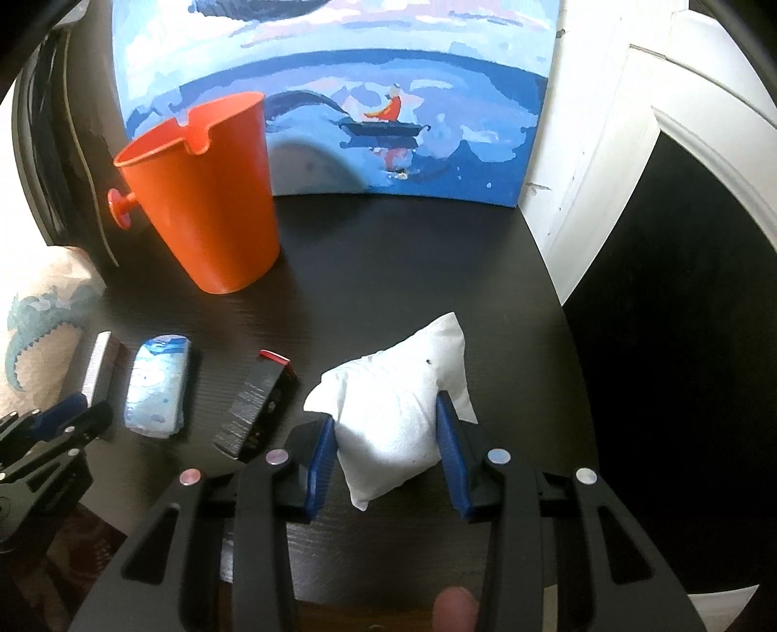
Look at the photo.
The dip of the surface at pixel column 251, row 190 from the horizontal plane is 84 degrees.
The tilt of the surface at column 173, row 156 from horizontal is 84 degrees.
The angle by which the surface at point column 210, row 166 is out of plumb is 9 degrees.
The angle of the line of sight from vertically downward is 36 degrees.
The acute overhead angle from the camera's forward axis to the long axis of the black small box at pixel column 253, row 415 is 18 degrees.
